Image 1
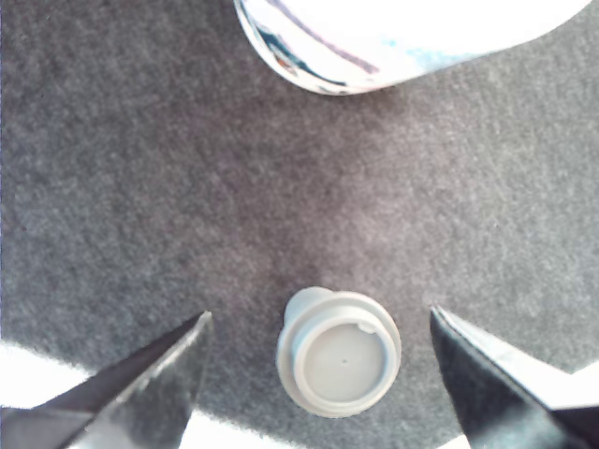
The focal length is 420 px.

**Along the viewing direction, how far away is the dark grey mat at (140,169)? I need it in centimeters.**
14.1 cm.

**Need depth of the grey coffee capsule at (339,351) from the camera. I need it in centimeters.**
12.0 cm.

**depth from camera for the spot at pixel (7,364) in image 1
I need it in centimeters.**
14.1 cm.

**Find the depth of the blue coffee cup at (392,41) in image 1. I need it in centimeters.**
7.6 cm.

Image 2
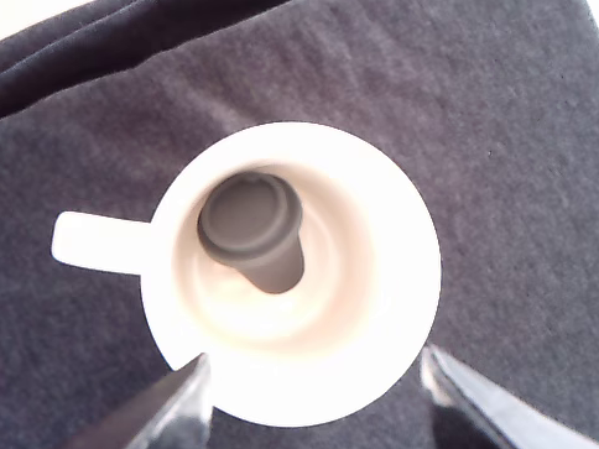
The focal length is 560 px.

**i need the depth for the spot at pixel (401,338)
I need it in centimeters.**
16.1 cm.

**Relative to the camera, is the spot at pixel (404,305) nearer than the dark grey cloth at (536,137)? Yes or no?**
Yes.

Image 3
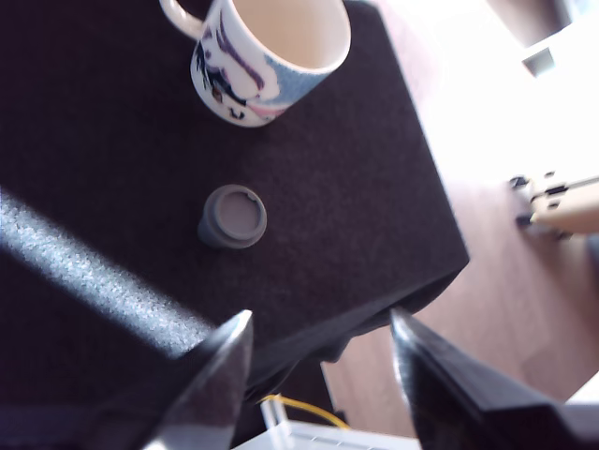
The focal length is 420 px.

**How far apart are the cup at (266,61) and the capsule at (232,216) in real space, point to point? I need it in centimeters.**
8.6 cm.

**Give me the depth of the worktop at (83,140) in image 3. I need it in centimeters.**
24.1 cm.

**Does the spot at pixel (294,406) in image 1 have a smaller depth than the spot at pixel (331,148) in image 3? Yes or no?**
Yes.

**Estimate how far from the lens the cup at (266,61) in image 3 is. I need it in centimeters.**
23.2 cm.

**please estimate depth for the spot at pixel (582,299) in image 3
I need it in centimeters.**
204.1 cm.

